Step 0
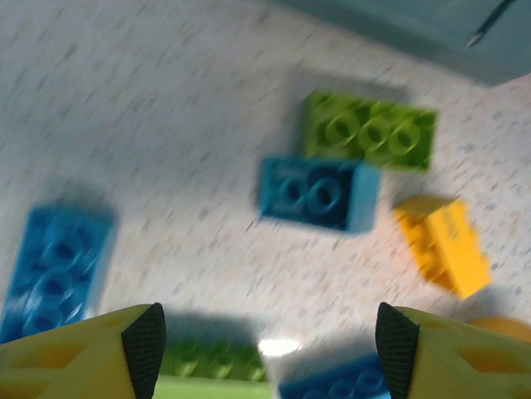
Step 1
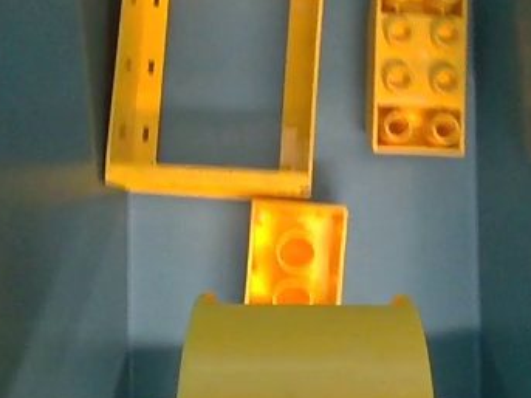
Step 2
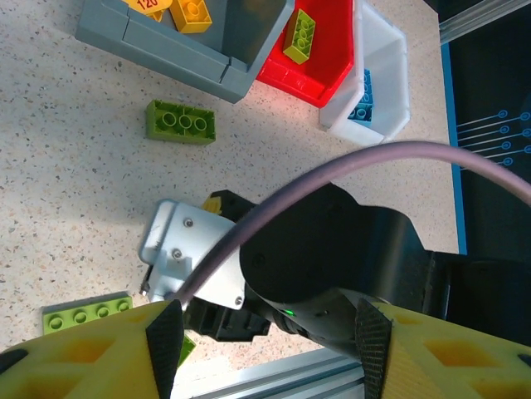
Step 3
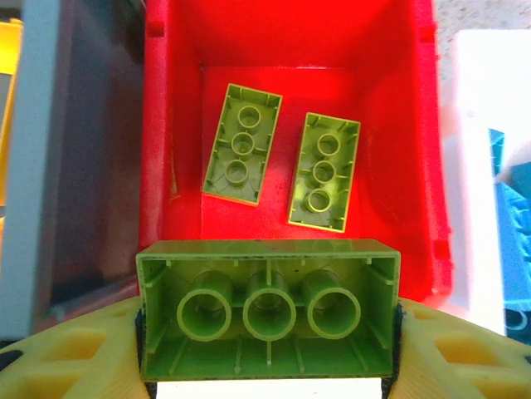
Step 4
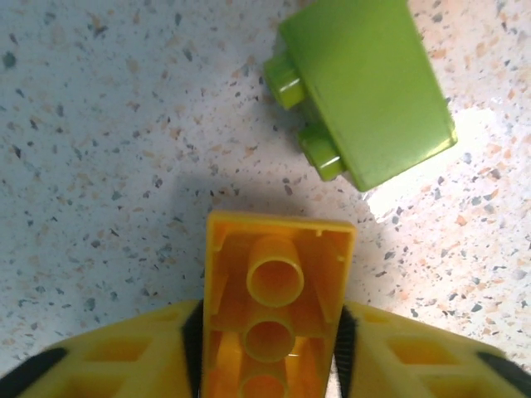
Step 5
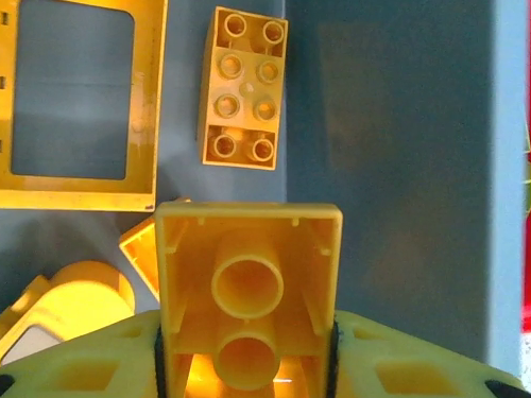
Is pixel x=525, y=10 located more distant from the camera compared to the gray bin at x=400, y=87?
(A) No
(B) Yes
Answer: A
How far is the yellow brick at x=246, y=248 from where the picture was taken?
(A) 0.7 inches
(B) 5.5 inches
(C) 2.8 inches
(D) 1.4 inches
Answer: C
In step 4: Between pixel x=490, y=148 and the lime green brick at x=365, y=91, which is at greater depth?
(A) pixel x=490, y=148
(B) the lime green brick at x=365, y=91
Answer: A
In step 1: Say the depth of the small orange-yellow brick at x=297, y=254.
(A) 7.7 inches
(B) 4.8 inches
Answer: A
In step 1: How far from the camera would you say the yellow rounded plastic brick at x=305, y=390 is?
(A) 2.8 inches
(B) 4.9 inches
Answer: A
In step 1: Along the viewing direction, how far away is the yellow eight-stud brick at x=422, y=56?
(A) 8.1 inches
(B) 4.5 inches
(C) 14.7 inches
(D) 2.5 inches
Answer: A
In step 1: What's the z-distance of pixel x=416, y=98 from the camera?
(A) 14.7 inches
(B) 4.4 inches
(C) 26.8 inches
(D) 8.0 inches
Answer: D
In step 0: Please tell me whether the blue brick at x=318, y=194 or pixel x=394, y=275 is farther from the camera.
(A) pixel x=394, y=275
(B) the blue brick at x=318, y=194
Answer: A
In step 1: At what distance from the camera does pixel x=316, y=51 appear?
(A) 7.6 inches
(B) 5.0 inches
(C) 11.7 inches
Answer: A
